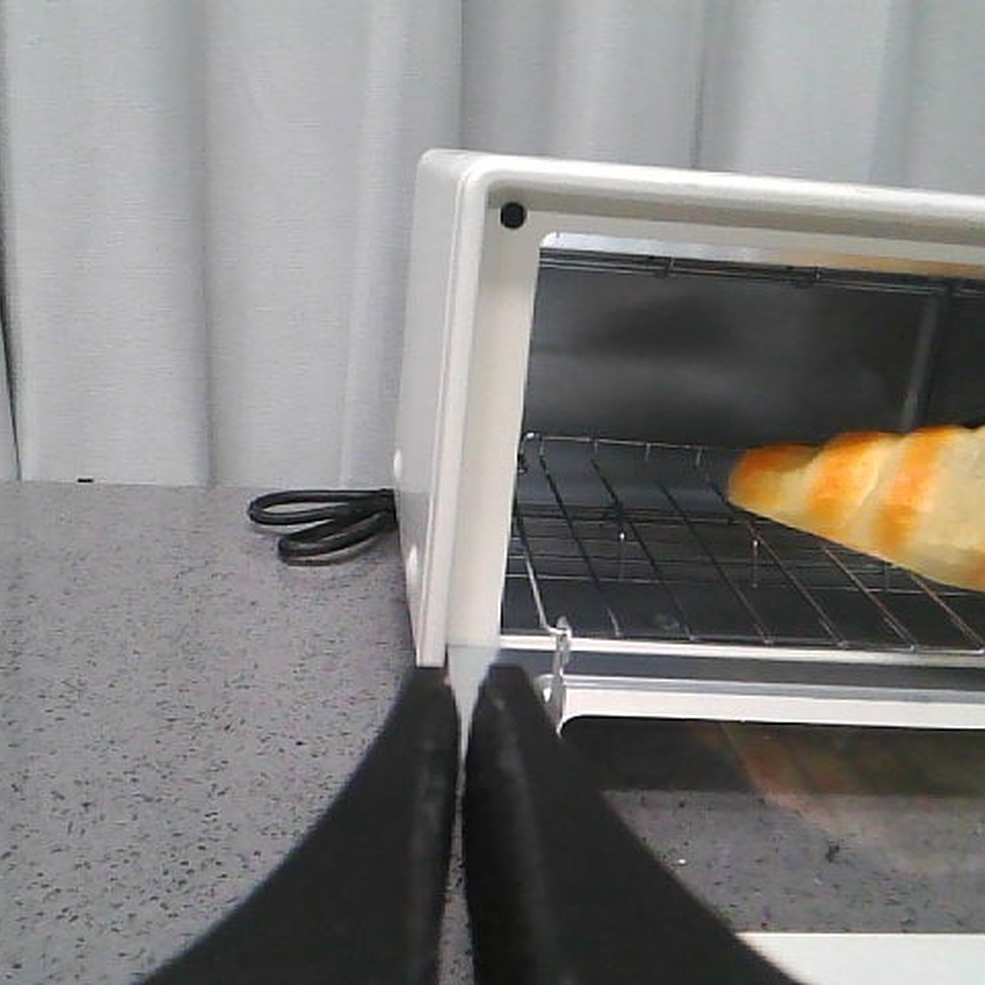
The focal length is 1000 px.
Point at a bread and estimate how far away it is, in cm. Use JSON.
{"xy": [975, 507], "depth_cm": 34.0}
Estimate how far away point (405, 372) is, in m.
0.51
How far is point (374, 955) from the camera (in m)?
0.06
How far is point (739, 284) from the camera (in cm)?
57.4
